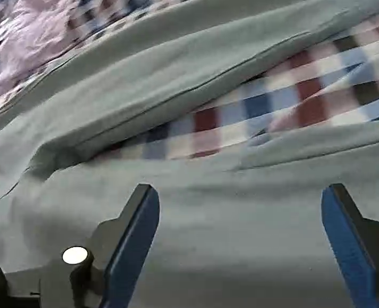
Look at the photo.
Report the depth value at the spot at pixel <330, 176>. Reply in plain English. About 180 millimeters from the camera.
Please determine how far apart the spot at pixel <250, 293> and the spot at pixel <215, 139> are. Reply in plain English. Straight line: 165 millimeters.
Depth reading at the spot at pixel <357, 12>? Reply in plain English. Its depth is about 298 millimeters.
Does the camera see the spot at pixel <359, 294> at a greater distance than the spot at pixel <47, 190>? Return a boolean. False
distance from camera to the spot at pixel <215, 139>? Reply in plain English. 293 millimeters from the camera.
